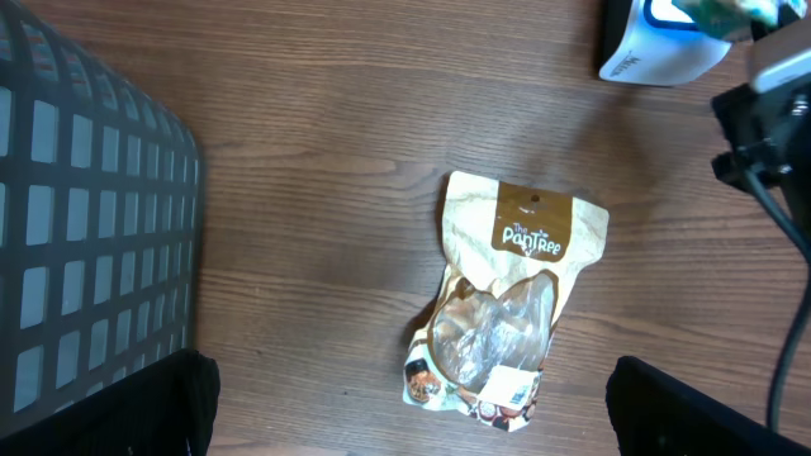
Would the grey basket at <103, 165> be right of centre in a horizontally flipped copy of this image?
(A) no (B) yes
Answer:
B
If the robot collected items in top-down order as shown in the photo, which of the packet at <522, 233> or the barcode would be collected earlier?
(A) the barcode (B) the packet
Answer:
B
